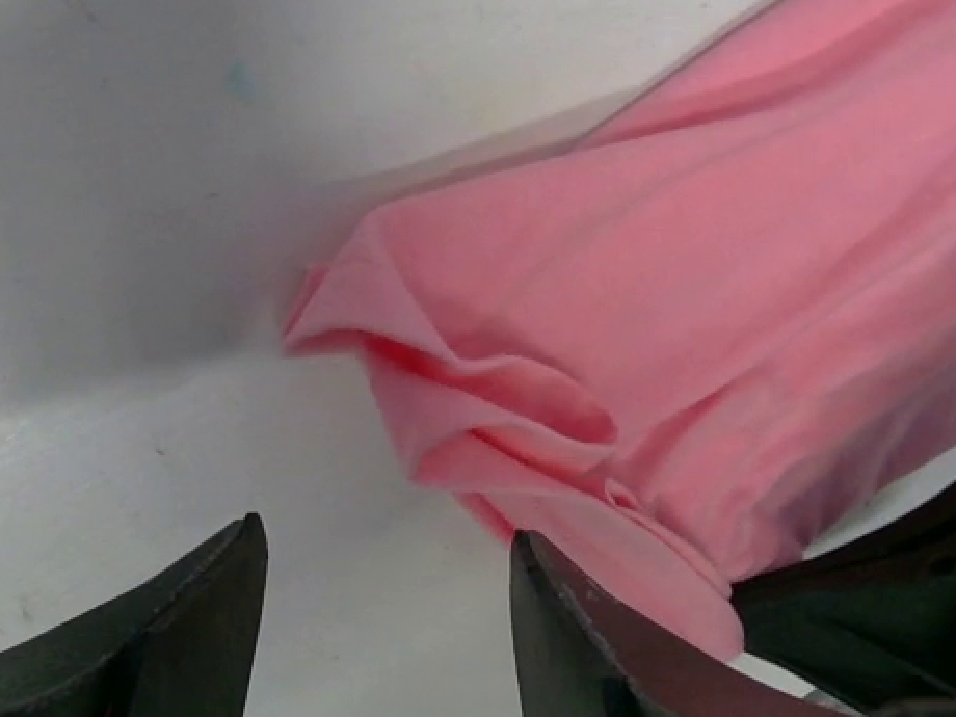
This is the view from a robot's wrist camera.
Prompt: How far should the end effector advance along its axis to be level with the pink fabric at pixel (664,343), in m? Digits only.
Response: 0.087

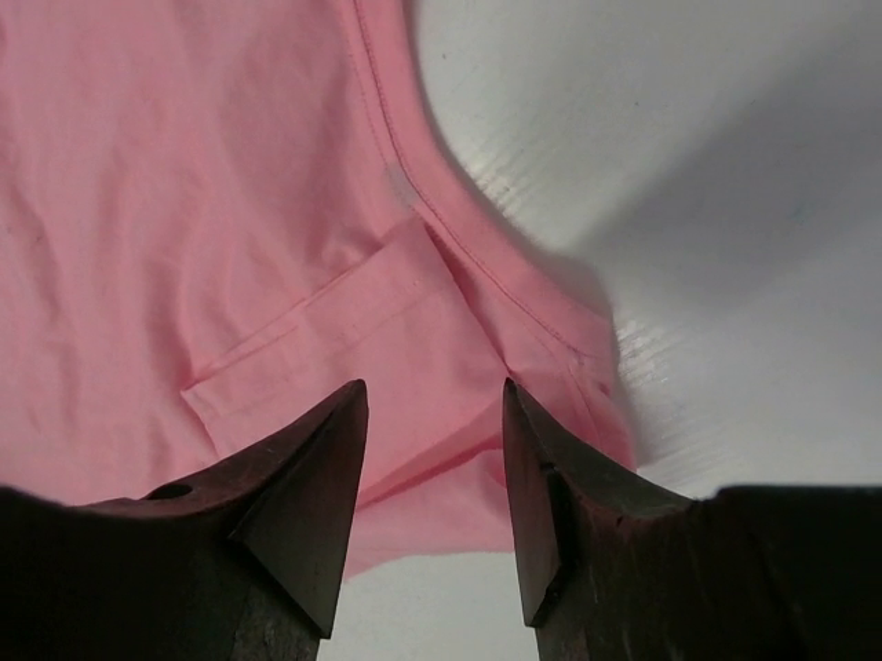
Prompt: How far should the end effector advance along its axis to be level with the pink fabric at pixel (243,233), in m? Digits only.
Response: 0.086

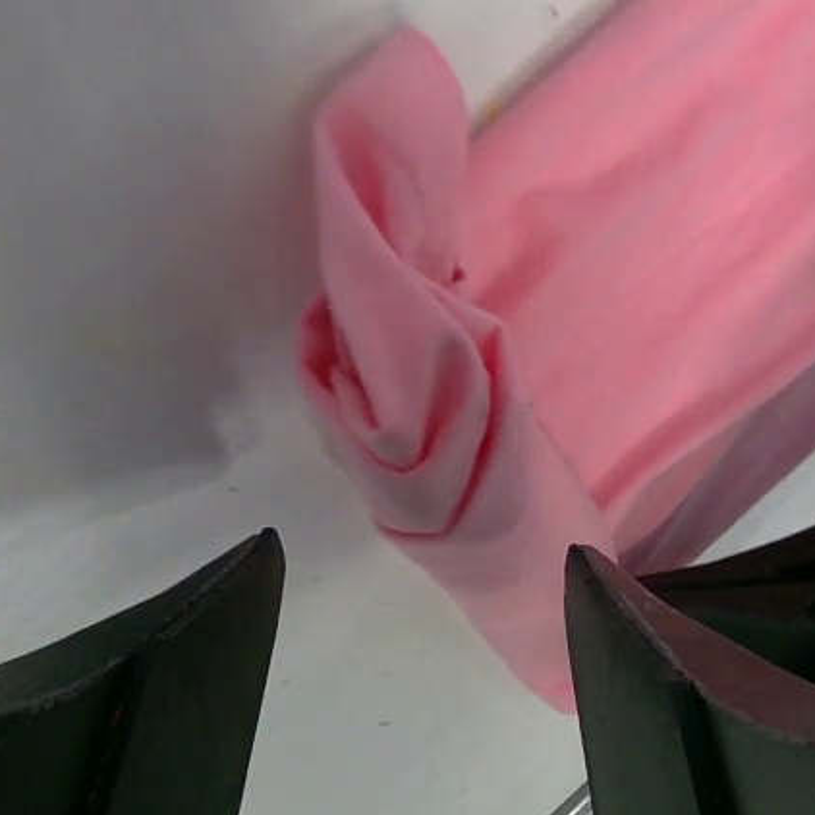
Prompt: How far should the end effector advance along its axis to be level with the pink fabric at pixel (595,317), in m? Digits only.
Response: 0.076

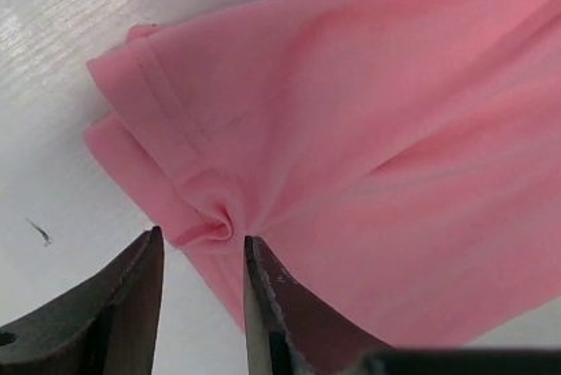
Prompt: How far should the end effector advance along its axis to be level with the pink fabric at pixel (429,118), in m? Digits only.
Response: 0.076

